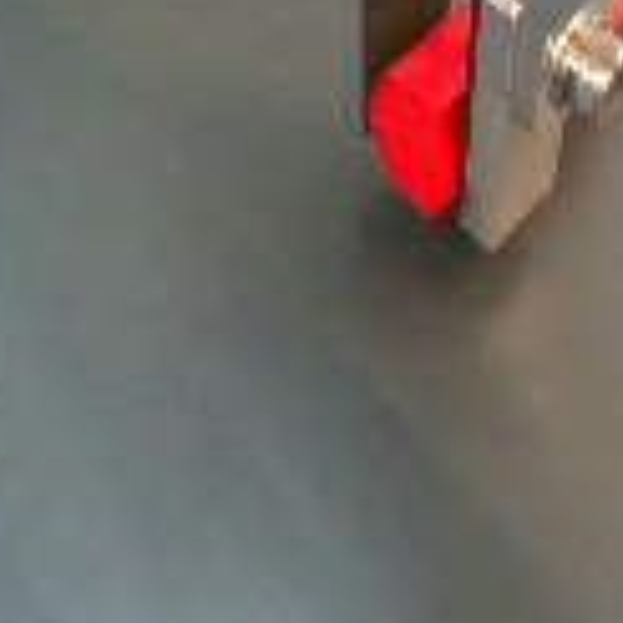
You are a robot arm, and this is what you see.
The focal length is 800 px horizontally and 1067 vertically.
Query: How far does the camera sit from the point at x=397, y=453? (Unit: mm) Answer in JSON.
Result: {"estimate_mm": 132}
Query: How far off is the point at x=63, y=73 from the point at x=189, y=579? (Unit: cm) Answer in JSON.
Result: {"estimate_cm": 9.8}
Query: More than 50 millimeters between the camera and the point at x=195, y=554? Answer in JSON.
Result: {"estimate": true}
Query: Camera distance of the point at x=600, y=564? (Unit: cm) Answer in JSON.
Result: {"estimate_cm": 12.0}
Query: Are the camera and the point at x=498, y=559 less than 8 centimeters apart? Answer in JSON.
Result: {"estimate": false}
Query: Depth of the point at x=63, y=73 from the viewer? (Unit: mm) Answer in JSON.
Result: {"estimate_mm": 182}
